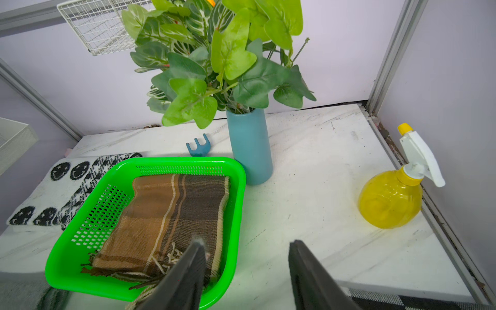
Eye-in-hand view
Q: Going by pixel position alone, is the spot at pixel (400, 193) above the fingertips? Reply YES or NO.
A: YES
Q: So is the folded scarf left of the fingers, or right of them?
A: left
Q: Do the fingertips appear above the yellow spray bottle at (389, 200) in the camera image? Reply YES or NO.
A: NO
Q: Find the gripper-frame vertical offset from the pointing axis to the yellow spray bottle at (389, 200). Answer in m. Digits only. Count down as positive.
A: +0.124
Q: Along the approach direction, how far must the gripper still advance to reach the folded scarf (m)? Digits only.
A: 0.235
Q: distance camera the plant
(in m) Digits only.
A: 0.187
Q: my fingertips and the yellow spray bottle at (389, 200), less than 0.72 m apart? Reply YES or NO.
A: YES
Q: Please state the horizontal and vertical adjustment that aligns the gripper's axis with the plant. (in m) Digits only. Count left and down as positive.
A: +0.007, -0.090
